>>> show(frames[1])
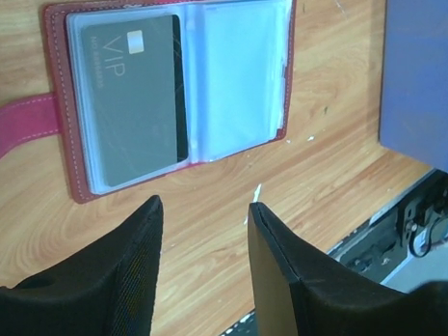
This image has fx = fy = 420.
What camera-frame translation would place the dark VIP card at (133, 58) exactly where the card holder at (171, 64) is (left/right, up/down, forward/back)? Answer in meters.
0.018 right, then 0.000 down, then 0.014 forward
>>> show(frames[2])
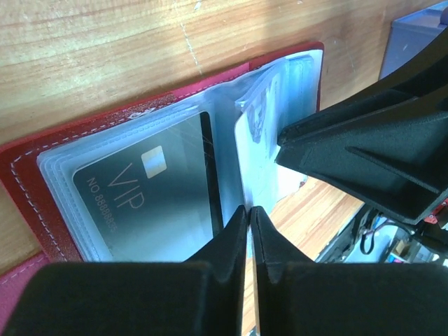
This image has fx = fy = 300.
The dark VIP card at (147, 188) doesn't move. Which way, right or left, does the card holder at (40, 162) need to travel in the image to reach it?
right
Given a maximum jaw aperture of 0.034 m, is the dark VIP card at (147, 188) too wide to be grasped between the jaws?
Yep.
